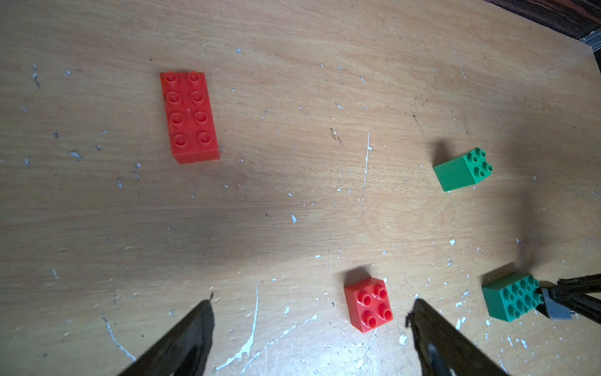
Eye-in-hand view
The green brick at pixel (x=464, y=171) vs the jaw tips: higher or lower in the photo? higher
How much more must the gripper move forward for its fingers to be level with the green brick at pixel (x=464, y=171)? 0.153 m
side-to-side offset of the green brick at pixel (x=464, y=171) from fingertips right: 0.172 m
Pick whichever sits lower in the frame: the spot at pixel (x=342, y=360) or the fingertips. the spot at pixel (x=342, y=360)
